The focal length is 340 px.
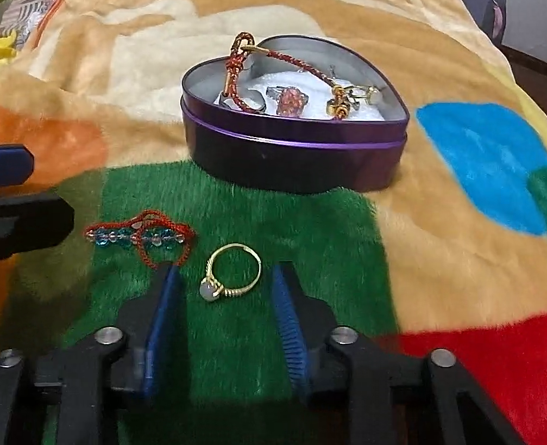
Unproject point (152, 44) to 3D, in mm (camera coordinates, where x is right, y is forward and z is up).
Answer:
(-87, 213, 132)

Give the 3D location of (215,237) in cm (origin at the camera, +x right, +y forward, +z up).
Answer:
(-2.2, 13.0, -0.6)

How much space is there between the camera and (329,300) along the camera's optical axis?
0.115 m

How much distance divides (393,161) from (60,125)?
0.179 m

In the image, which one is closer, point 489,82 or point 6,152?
point 6,152

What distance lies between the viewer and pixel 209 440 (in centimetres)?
8.7

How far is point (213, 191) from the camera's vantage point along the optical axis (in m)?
0.143

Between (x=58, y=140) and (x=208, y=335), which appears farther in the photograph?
(x=58, y=140)

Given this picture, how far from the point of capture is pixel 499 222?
132 millimetres

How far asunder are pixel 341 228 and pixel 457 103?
0.436 feet

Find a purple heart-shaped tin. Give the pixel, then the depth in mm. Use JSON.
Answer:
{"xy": [297, 156], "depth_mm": 126}

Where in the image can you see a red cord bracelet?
[139,236]

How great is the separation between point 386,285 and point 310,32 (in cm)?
20.1

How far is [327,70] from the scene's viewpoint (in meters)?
0.181

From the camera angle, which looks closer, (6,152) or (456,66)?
(6,152)

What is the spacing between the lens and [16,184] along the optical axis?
114 millimetres

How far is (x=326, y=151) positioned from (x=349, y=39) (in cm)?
15.1

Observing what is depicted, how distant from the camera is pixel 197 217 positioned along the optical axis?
13.5 cm

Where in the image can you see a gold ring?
[232, 277]

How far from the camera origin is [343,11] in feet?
0.781
